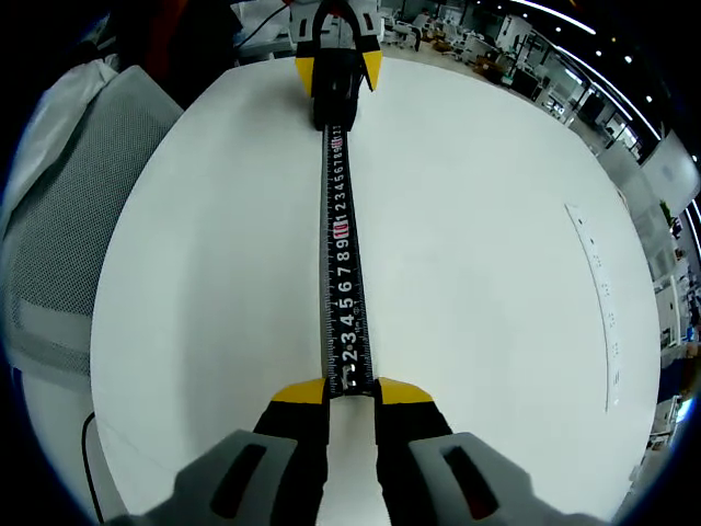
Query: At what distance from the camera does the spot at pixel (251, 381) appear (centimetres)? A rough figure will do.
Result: 12 cm
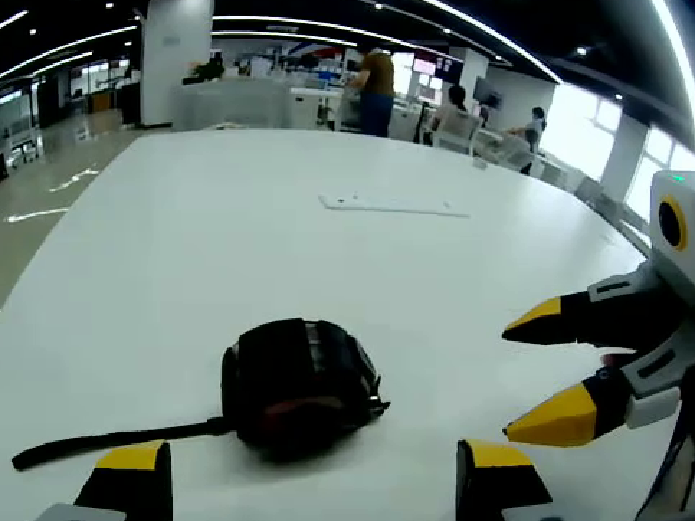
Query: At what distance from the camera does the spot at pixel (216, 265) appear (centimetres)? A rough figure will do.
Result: 31 cm
